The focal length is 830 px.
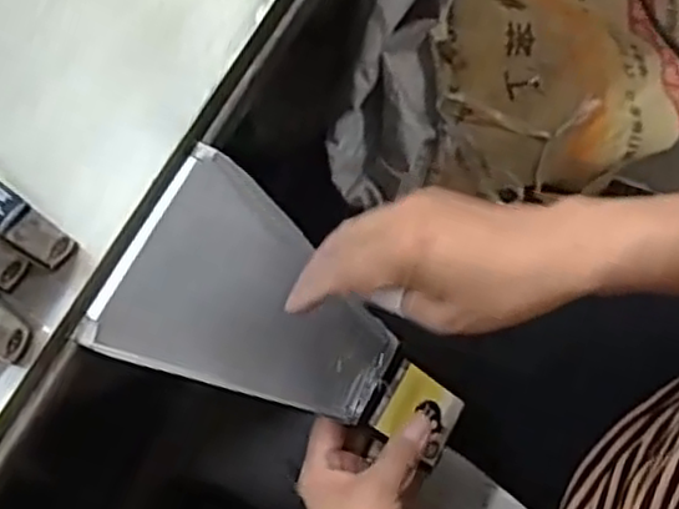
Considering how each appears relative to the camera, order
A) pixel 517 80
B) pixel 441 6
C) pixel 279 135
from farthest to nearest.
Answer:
1. pixel 279 135
2. pixel 517 80
3. pixel 441 6

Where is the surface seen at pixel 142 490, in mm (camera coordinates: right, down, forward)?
(-204, 245, 867)

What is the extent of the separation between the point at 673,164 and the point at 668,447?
33.85 inches

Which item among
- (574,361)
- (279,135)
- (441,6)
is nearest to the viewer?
(574,361)

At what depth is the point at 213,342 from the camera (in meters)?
0.474

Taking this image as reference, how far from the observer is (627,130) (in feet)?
3.090

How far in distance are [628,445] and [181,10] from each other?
341mm

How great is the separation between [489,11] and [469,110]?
147mm

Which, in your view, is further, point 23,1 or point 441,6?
point 441,6

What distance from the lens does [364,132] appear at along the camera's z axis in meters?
0.848

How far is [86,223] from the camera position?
16.76 inches

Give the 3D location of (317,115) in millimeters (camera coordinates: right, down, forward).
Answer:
(-27, -169, 1012)

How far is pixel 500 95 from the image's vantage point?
0.892 m

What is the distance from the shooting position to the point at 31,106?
1.468 ft

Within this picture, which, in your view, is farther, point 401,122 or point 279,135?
point 279,135

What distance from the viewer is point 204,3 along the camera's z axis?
1.479 ft

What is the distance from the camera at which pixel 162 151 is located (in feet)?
1.430

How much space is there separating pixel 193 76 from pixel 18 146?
9.8 centimetres

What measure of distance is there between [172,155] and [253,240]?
6.3 cm

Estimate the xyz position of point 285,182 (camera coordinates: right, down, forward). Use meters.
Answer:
(-0.069, -0.092, 1.071)

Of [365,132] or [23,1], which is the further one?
[365,132]

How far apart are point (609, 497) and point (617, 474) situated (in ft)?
0.042

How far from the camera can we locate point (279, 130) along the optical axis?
3.350 feet
